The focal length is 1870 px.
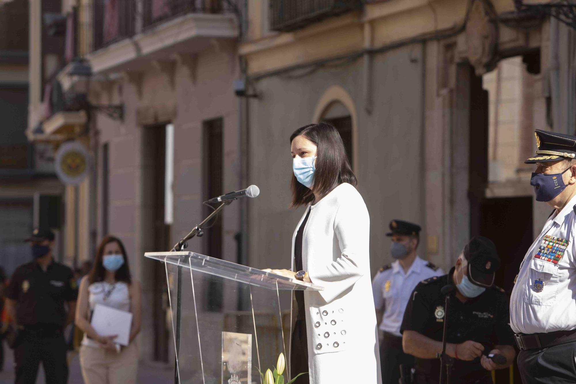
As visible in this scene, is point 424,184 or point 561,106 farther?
point 424,184

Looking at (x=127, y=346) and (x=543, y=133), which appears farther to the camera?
(x=127, y=346)

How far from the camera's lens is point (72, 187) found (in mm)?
48625

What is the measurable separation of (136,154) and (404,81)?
43.9 feet

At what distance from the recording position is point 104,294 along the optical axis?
16094mm

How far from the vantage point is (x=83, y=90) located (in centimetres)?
3706

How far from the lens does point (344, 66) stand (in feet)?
75.7

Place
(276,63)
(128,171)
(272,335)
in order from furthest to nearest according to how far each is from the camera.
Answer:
(128,171)
(276,63)
(272,335)

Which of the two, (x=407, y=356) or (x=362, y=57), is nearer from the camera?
(x=407, y=356)

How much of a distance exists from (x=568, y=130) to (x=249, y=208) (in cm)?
1134

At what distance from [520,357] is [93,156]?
31383 millimetres

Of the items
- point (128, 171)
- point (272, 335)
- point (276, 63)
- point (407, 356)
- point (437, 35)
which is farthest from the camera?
point (128, 171)

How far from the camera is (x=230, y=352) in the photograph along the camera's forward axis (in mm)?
8352

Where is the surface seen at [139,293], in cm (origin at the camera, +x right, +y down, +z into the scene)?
(-129, 88, 1633)

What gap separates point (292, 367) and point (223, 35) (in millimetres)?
18852

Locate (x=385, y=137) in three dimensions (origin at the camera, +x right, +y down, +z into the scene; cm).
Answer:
(111, -62, 2130)

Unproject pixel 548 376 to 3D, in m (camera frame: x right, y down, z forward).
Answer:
(1.17, 0.83, 8.41)

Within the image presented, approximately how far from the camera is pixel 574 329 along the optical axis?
27.3ft

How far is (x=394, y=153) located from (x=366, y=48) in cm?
156

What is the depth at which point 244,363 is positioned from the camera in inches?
327

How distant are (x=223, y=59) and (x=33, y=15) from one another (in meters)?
30.5

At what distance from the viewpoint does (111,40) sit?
33344mm

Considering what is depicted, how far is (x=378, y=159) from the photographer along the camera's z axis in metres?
21.5
